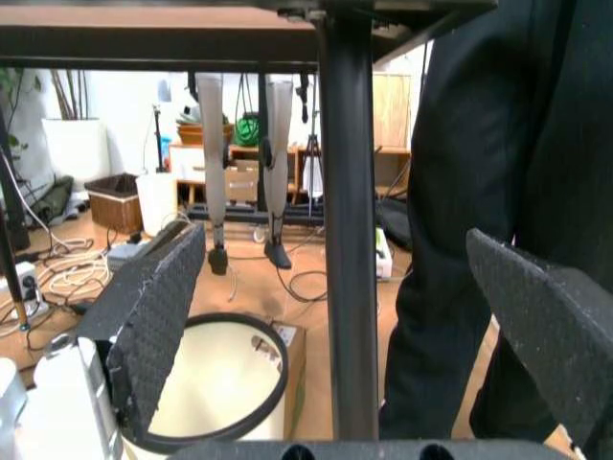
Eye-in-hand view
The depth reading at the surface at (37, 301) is 1.193 m.
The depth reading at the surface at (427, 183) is 0.481 m.
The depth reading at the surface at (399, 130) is 2.070 m.
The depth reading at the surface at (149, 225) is 1.860 m.
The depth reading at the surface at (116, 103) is 2.475 m.
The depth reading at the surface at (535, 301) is 0.074 m.
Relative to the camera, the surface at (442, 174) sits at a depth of 0.464 m.
